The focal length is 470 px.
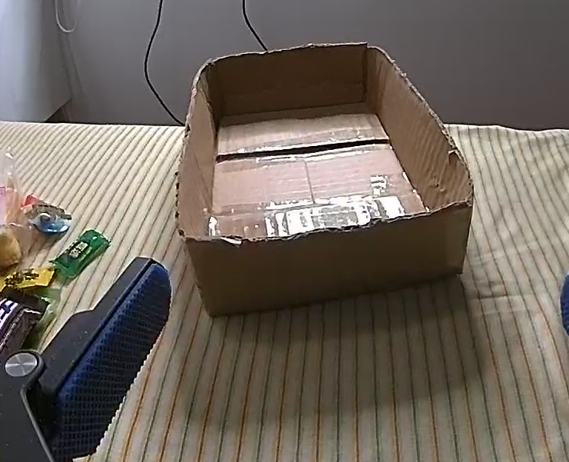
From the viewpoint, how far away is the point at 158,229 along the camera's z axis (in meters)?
0.349

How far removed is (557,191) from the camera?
34.1 centimetres

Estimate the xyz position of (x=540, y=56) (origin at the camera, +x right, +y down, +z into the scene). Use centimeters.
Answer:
(40.0, -26.4, 63.0)

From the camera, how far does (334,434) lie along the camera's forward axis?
8.69 inches

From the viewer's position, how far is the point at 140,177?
39.9cm

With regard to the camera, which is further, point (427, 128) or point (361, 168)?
point (361, 168)

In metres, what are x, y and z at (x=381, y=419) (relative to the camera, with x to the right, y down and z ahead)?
(0.045, 0.097, 0.224)

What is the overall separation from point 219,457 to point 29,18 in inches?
29.51

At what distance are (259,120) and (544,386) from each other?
0.341m

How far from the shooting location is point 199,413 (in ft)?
0.769

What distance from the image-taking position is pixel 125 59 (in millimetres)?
745

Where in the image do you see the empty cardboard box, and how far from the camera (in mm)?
(321, 261), 254 mm

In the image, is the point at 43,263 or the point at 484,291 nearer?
the point at 484,291

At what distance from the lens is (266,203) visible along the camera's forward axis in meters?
0.357

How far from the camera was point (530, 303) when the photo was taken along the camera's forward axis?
263mm

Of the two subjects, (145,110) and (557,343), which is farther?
(145,110)

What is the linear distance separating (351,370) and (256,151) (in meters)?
0.223

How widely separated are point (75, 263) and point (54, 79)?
60.0cm
